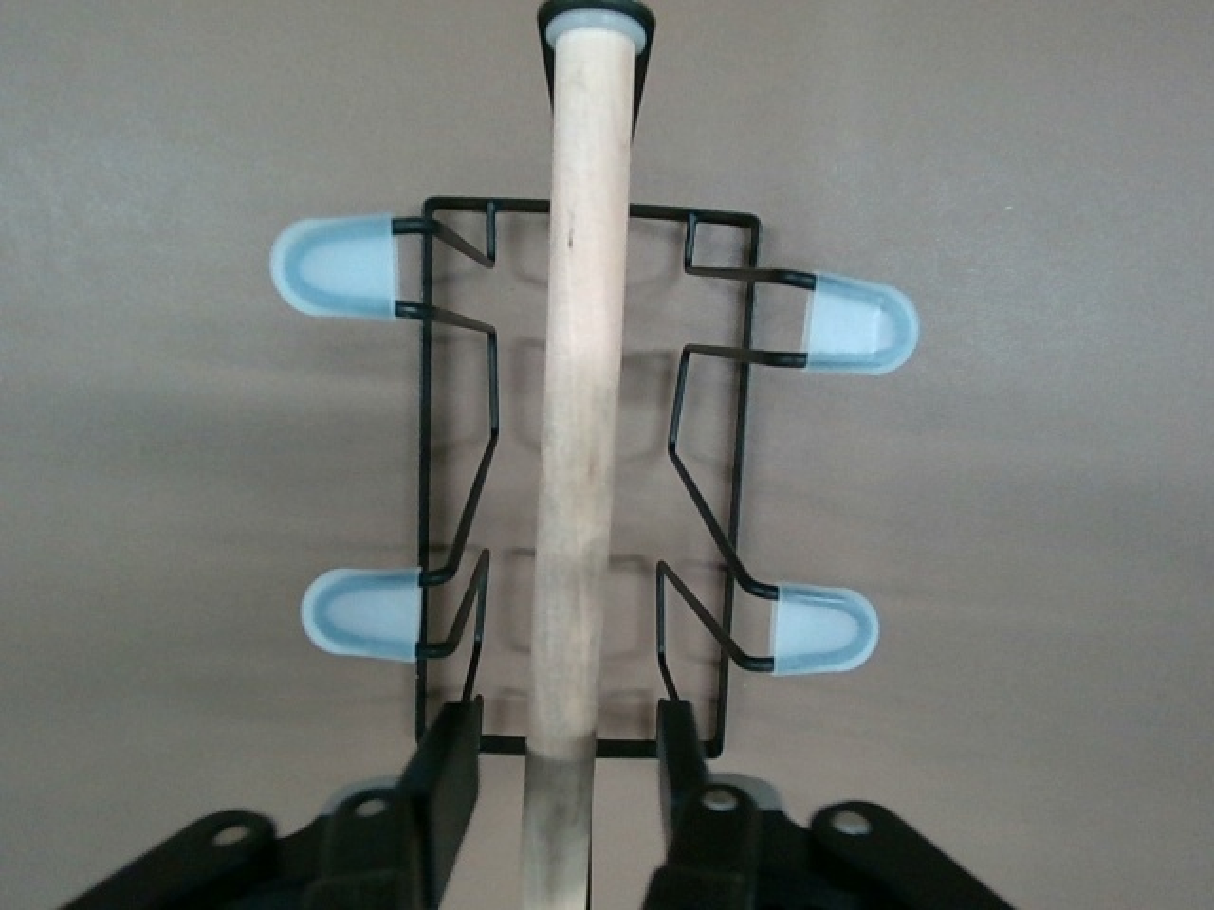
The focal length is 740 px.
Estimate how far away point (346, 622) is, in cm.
15.7
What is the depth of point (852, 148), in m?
0.29
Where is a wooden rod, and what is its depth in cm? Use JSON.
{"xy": [596, 57], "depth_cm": 12.1}
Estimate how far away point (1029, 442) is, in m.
0.31
